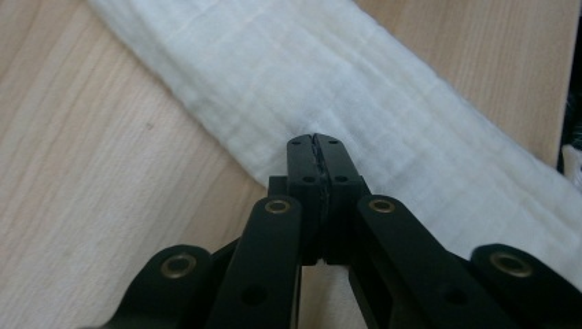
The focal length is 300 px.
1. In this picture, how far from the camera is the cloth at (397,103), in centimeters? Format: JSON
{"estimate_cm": 11.6}
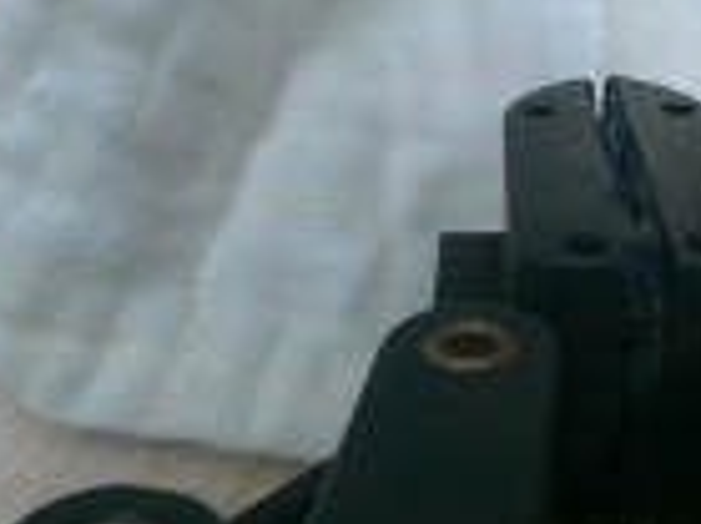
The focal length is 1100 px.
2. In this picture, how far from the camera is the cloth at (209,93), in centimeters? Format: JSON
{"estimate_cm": 10.2}
